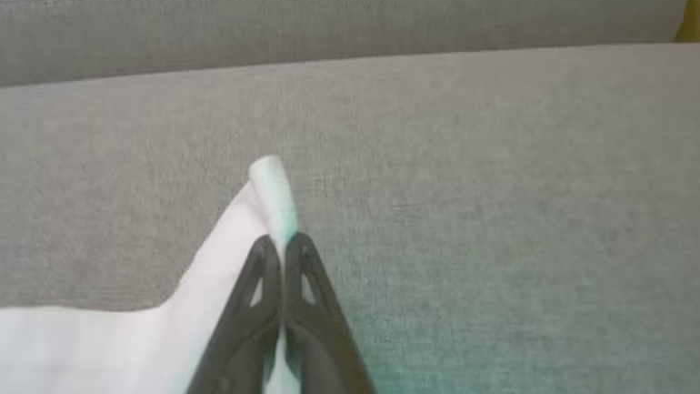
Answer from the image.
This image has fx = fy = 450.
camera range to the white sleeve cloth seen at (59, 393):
107 mm
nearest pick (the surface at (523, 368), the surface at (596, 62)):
the surface at (523, 368)
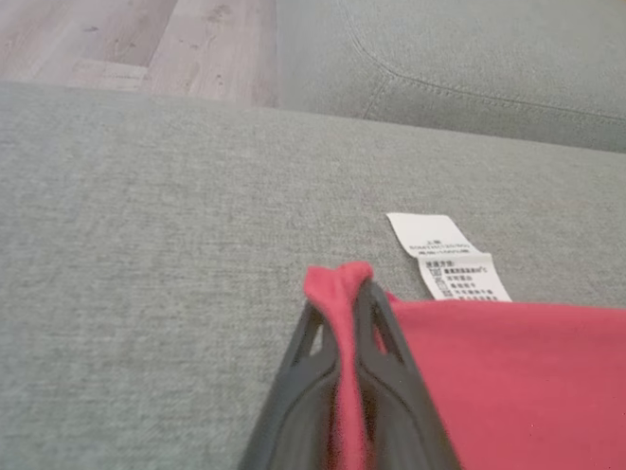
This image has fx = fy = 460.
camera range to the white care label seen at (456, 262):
148 mm
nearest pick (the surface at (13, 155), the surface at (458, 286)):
the surface at (458, 286)
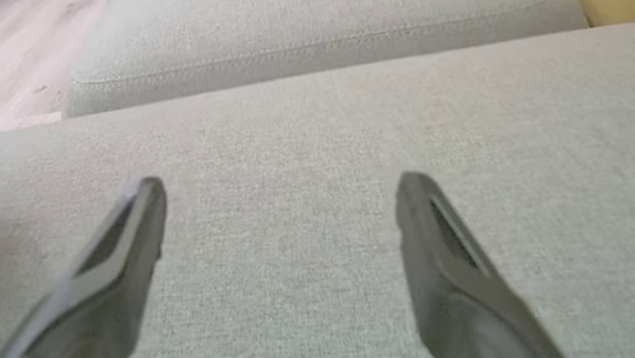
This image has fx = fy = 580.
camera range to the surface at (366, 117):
348 mm
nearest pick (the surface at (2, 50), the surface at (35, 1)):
the surface at (2, 50)
